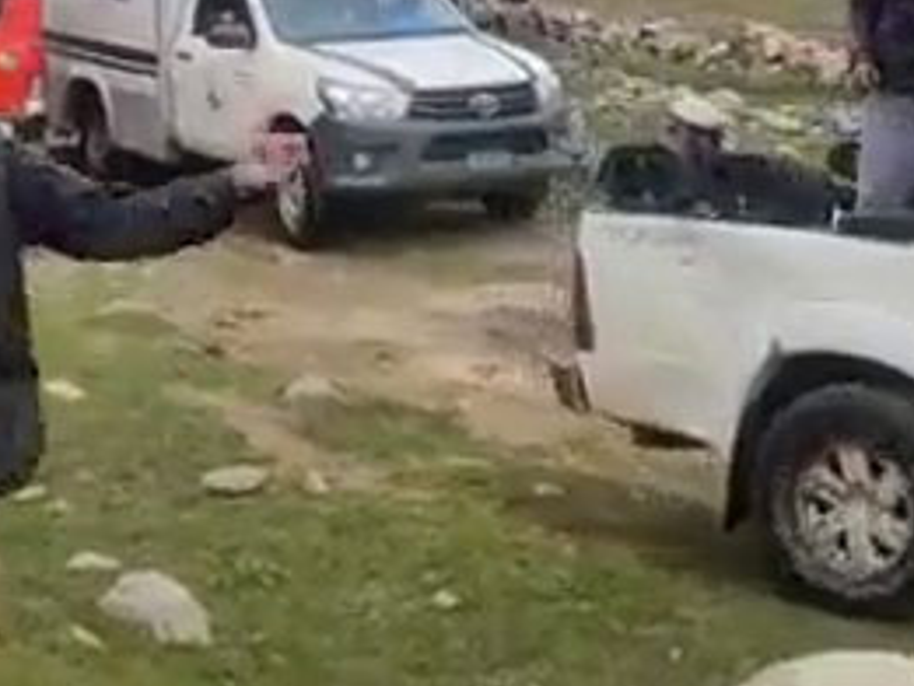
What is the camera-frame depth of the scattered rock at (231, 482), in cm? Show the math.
Edge pixels: (198, 484), (271, 478)
Actual span across the line of sight ≈ 24.2 cm
Span in pixels = √((271 - 198)² + (484 - 478)²) = 73 px
Focal length ≈ 3140 px
Depth = focal length · actual span / span in pixels = 3140 · 24.2 / 73 = 1040.9 cm
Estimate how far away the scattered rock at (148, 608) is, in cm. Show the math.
Edge pixels: (106, 588), (212, 641)
Actual span across the line of sight ≈ 32.5 cm
Span in pixels = √((212 - 106)² + (641 - 588)²) = 119 px
Depth = focal length · actual span / span in pixels = 3140 · 32.5 / 119 = 857.6 cm
